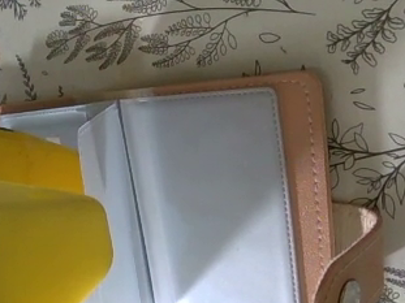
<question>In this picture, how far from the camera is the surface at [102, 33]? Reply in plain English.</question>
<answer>Approximately 19.1 centimetres.</answer>
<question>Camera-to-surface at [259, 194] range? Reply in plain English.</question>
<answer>Around 16.1 centimetres.</answer>
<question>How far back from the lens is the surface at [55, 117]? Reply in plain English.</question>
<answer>Approximately 19.7 centimetres.</answer>
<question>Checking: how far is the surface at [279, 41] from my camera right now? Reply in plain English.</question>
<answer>About 15.7 centimetres from the camera.</answer>
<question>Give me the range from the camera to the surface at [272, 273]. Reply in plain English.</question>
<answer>The surface at [272, 273] sits about 16.5 centimetres away.</answer>
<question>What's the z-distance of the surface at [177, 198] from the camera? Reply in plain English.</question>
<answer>Its depth is about 17.8 centimetres.</answer>
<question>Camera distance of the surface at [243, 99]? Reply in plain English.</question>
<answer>15.7 centimetres, roughly.</answer>
